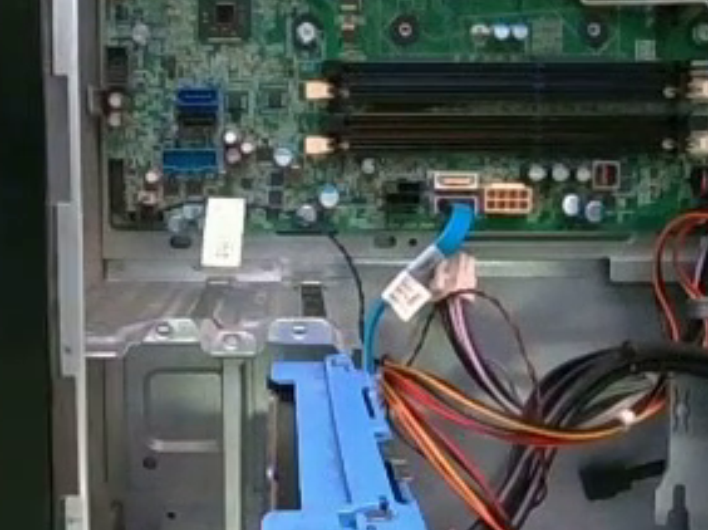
Find the depth of pixel <282, 277>. In mm, please.
395 millimetres
is pixel <621, 154> further away than 300 millimetres from cam
Reply YES or NO.
YES
how far away is pixel <166, 28> from the camera in this shot
In mm, please.
386 millimetres
How far away does pixel <588, 473> sit from the point where this was shot (mm)?
435 millimetres
camera to pixel <224, 177> distance pls
In mm, please.
394 millimetres
What's the range from the camera to pixel <149, 475> (mm)?
422 millimetres
